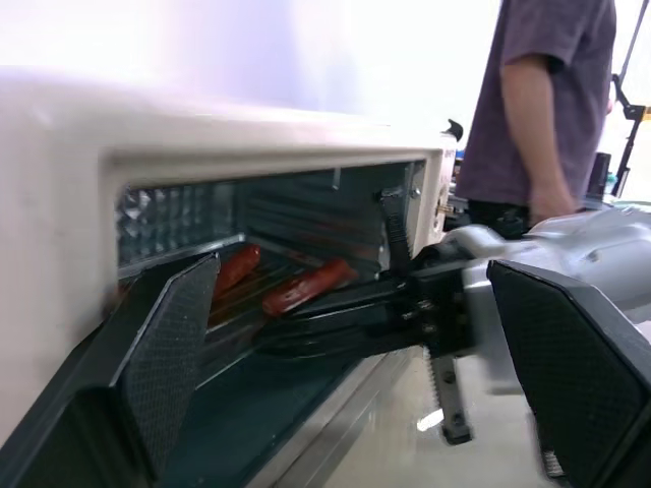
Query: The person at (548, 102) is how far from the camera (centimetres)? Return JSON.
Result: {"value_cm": 79.2}
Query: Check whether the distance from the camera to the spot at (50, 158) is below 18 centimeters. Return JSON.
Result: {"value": true}
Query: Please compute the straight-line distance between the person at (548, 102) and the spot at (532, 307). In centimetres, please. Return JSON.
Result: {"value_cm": 86.8}
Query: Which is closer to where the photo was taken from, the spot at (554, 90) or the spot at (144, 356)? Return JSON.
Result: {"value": "spot at (144, 356)"}
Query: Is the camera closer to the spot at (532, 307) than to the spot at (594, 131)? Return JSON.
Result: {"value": true}
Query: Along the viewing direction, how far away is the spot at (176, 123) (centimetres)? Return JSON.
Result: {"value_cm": 10.1}
